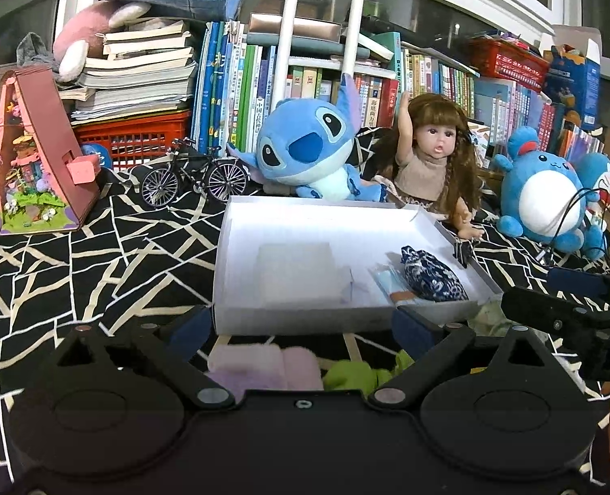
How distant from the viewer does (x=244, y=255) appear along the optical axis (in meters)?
0.35

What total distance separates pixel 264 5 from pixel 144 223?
23.52 inches

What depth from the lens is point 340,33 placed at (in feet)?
1.45

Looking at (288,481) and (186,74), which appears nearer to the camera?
(288,481)

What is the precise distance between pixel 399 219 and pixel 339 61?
0.962ft

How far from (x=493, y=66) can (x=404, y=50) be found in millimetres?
252

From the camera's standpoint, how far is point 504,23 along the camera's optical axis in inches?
21.32

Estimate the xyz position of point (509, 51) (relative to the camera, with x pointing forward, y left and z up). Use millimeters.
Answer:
(482, -495, 465)

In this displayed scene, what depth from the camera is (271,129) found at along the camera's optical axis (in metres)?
0.40

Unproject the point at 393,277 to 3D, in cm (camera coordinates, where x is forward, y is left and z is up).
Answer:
(32.5, -9.8, -3.4)

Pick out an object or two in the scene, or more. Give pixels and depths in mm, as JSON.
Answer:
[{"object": "folded lilac fleece cloth", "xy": [265, 364], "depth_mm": 171}, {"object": "shallow white cardboard box", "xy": [298, 317], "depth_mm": 243}]

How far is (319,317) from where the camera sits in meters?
0.25

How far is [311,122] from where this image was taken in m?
0.38

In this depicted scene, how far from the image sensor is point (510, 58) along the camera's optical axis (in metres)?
0.49

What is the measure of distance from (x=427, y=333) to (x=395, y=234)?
0.35m

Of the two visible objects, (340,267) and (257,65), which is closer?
(340,267)

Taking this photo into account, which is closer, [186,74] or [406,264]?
[406,264]

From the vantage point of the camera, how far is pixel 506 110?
0.52 meters
